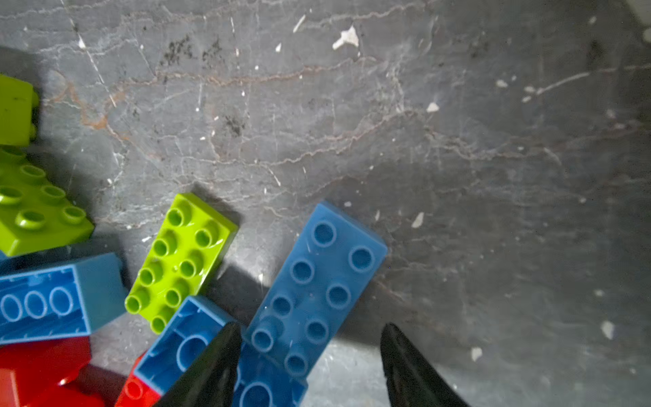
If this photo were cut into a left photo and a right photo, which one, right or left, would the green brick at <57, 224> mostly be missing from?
right
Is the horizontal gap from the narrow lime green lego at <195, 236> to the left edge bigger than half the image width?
no
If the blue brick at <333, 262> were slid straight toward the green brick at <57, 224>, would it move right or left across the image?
left
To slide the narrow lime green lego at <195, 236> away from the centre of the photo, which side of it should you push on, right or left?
right
